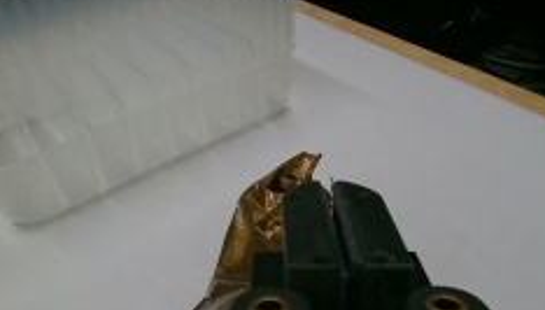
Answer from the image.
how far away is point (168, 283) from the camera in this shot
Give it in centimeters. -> Maybe 26.5 cm.
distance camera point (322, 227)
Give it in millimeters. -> It's 91 mm away.
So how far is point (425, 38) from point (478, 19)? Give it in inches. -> roughly 11.8 in
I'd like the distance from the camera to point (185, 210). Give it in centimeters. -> Close to 30.8 cm.
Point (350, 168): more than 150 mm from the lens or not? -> yes
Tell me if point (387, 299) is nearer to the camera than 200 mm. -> yes
